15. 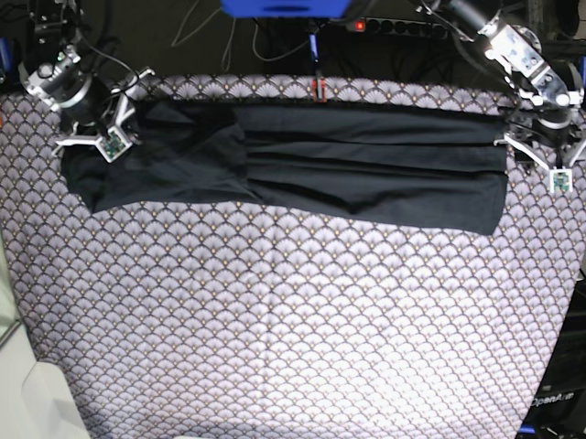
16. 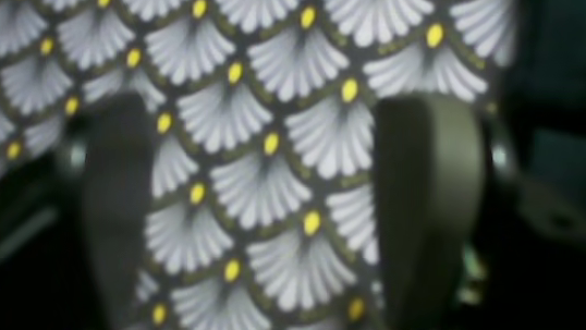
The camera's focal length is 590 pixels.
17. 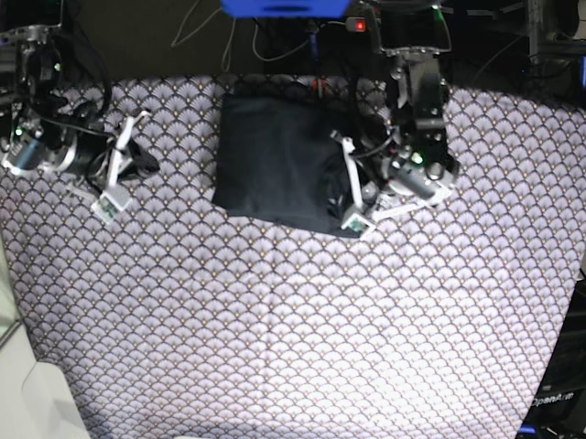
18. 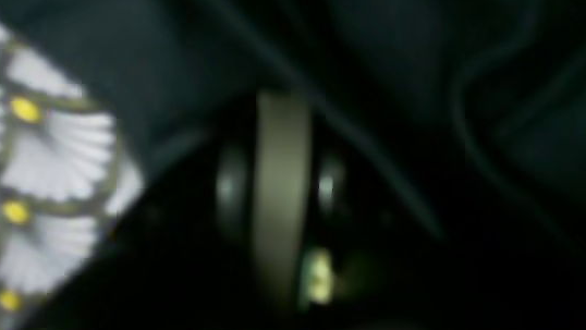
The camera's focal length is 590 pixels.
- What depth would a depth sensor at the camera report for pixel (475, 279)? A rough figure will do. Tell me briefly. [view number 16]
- Somewhere near 9 cm.
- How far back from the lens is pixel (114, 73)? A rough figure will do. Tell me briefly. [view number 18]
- The camera is 12 cm from pixel (114, 73).
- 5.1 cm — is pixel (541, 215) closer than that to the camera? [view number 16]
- no
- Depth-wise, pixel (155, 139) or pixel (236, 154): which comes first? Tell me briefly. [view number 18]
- Pixel (236, 154), it seems.
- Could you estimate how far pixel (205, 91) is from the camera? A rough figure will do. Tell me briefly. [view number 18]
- 12 cm or so.
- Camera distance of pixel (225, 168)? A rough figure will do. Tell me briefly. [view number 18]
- Maybe 10 cm.
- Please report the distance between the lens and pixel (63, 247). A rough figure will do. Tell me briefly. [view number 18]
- Approximately 15 cm.
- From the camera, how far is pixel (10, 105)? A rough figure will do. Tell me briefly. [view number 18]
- 14 cm.
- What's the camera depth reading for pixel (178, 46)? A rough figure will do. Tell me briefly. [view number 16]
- Pixel (178, 46) sits about 19 cm away.
